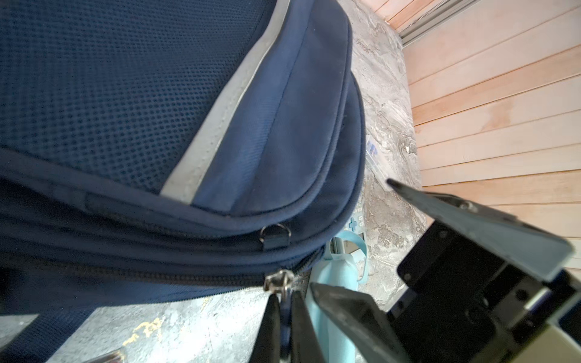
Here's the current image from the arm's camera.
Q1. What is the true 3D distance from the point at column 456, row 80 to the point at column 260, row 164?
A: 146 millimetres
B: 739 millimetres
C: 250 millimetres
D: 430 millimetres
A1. B

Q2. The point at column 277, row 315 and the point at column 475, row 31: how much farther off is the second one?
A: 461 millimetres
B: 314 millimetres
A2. A

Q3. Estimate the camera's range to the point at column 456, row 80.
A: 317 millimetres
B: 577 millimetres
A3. B

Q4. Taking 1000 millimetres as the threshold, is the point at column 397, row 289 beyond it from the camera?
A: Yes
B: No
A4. B

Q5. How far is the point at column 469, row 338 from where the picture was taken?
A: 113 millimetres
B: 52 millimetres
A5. A

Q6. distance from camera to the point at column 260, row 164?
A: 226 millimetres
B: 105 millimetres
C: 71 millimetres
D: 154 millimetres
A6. B

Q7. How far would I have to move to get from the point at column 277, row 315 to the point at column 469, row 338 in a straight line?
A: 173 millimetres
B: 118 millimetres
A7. B

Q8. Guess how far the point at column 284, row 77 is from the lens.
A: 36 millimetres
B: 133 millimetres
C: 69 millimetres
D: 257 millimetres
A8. B

